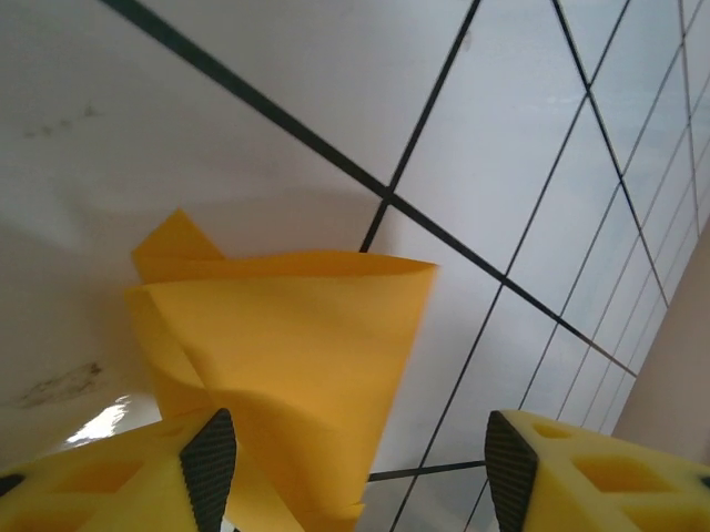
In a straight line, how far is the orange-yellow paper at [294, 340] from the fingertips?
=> approx 2.9 cm
